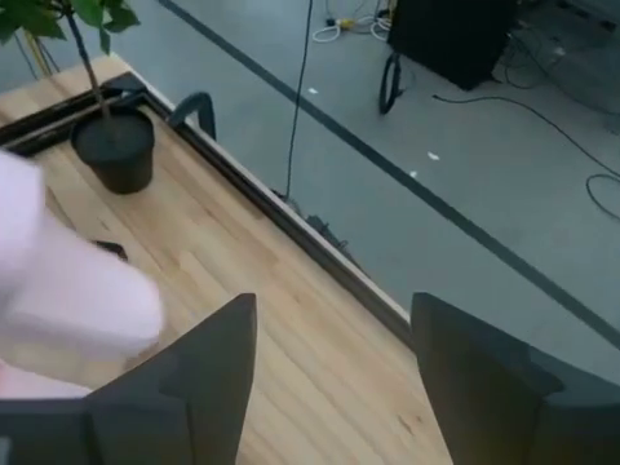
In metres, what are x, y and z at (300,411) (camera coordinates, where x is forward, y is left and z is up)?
(0.522, 0.012, -0.224)

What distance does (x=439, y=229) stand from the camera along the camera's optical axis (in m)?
1.817

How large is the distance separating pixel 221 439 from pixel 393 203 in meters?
1.845

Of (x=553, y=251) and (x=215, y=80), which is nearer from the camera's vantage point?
(x=553, y=251)

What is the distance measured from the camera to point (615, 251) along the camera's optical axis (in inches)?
73.14

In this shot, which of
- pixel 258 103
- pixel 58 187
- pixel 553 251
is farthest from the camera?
pixel 258 103

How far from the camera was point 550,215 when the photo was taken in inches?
76.04

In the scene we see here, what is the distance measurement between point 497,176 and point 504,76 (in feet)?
2.792

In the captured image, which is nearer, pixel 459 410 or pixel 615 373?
pixel 459 410

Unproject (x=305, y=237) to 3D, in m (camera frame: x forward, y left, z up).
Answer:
(0.660, 0.008, -0.007)

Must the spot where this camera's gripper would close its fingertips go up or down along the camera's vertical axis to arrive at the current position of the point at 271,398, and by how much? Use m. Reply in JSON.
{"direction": "down", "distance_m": 0.190}

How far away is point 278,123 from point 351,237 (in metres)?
0.738

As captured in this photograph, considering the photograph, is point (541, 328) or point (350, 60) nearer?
point (541, 328)

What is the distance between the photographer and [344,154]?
6.602 ft

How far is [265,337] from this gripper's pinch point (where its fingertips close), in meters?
0.483

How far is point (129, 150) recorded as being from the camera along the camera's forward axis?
610 millimetres

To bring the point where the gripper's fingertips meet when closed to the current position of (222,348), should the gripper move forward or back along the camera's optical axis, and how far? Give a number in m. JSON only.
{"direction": "back", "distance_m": 0.036}

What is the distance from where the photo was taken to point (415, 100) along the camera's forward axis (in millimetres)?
2297

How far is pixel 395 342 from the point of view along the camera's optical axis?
59.0 cm

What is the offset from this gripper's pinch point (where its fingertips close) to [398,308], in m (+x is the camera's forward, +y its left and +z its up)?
(0.496, -0.119, -0.089)

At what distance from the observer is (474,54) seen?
2255 mm

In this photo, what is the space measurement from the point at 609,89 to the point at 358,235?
1.805 meters

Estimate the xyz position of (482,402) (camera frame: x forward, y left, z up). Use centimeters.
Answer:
(7.5, -3.1, -3.0)

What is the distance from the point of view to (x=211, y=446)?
2.63 inches

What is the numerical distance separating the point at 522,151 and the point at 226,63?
1.641 metres

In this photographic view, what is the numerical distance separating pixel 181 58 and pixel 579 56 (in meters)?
2.275

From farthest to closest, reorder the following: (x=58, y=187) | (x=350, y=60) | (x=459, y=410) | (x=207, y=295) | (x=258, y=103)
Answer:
(x=350, y=60) → (x=258, y=103) → (x=58, y=187) → (x=207, y=295) → (x=459, y=410)
